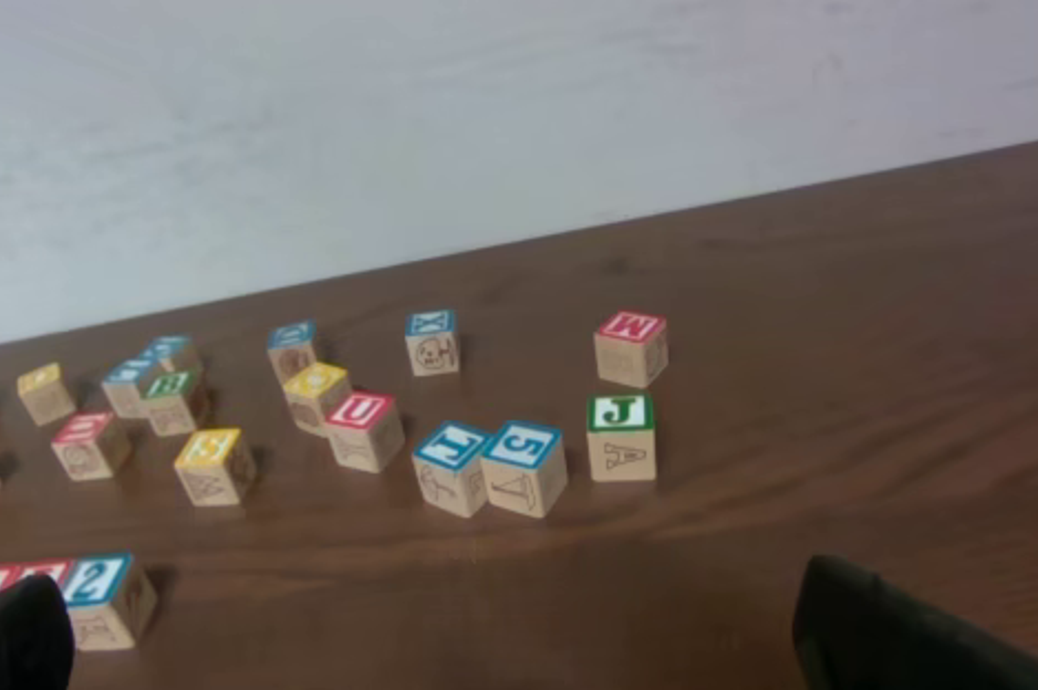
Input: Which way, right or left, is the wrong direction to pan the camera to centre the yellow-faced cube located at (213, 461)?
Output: right
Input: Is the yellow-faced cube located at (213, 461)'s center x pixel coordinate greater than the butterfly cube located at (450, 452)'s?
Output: no
